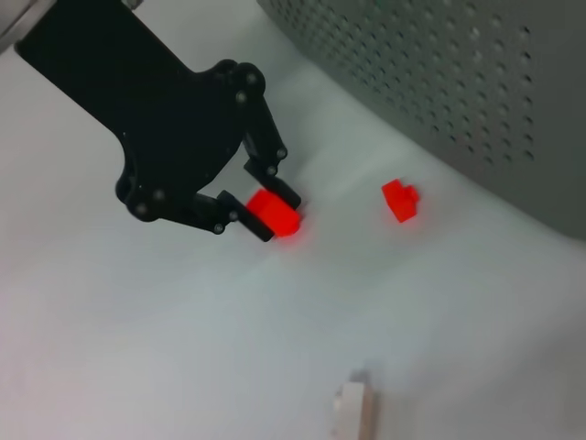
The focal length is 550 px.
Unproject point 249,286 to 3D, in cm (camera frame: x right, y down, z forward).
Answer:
(-2.7, 3.5, 30.3)

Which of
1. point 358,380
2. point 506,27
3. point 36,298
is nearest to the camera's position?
point 506,27

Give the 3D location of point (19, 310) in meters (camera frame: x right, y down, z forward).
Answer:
(-0.178, 0.056, 0.356)

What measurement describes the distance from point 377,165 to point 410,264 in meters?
0.064

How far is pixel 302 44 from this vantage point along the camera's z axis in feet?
1.138

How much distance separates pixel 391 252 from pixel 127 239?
0.559 ft

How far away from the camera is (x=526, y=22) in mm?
161

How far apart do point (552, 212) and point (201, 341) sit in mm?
183

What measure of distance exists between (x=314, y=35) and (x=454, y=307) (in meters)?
0.163

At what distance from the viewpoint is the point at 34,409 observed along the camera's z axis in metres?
0.315

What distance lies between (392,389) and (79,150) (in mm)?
290

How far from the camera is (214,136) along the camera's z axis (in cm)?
23.7

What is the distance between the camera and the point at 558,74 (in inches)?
6.51

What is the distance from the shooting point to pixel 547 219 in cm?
24.1

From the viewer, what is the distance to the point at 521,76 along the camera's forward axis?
180mm

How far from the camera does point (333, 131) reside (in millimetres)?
333

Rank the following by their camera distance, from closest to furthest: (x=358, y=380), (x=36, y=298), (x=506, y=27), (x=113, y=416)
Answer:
(x=506, y=27) < (x=358, y=380) < (x=113, y=416) < (x=36, y=298)

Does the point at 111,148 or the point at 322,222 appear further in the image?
the point at 111,148

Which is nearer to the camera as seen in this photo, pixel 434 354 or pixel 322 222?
pixel 434 354

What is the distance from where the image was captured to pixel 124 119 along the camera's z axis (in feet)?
0.708

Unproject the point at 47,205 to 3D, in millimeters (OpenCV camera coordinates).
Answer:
(-178, -12, 395)

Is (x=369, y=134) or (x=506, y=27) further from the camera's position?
(x=369, y=134)

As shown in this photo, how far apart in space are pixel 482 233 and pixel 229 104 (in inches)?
5.30
